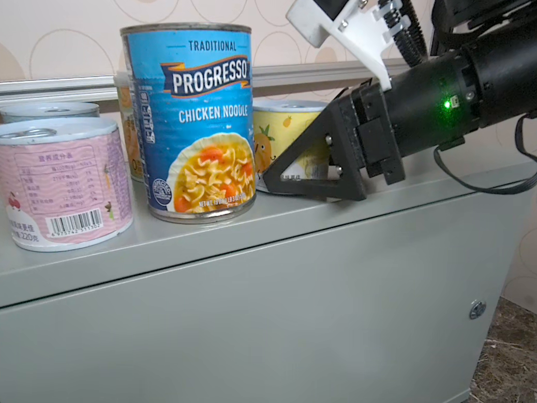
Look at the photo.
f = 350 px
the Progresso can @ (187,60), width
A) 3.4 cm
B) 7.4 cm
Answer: B
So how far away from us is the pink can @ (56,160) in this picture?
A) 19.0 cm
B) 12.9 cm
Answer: A
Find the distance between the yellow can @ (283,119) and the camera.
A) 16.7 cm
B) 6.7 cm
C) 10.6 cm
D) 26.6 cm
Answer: D
